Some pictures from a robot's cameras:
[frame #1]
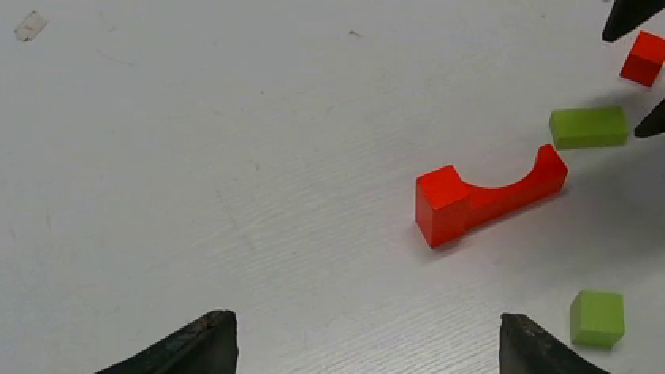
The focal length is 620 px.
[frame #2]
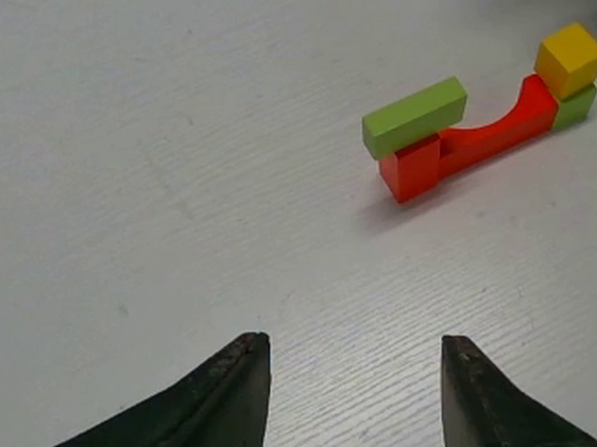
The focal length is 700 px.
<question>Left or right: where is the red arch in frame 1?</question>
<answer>Right</answer>
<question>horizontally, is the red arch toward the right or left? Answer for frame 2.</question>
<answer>Right</answer>
